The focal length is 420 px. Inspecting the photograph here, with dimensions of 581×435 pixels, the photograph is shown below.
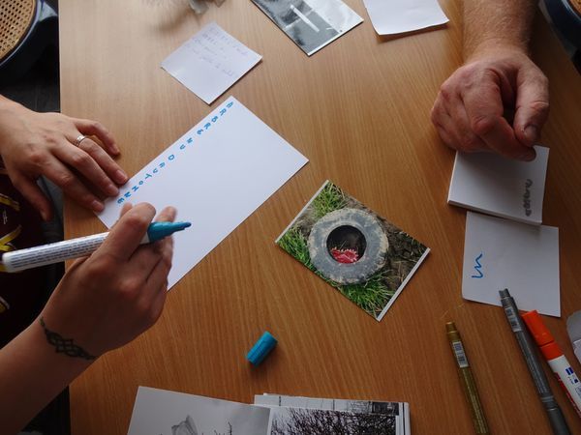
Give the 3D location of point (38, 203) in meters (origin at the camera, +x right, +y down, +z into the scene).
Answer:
(-0.41, -0.02, 0.69)

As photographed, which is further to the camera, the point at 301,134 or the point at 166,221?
the point at 301,134

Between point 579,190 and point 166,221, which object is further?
point 579,190

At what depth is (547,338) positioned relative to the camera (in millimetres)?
582

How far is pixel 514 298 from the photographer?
62 cm

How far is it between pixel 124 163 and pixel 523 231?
2.16 feet

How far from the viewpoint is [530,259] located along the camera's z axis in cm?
64

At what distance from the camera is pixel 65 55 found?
808 mm

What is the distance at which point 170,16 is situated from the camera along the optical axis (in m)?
0.84

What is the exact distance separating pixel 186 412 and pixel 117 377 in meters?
0.11

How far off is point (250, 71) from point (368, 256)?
0.41 m

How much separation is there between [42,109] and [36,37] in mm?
457

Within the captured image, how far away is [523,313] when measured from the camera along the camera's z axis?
609 mm

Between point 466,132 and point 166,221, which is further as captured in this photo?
point 466,132

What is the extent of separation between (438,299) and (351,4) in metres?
0.60

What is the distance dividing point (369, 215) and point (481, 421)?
32cm

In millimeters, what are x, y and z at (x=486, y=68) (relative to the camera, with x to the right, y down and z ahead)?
(321, -245, 690)

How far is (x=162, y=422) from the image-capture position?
21.9 inches

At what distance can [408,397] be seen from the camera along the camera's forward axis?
1.86ft

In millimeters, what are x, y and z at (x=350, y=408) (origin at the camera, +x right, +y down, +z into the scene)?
(80, 256, 564)

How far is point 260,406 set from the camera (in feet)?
1.84
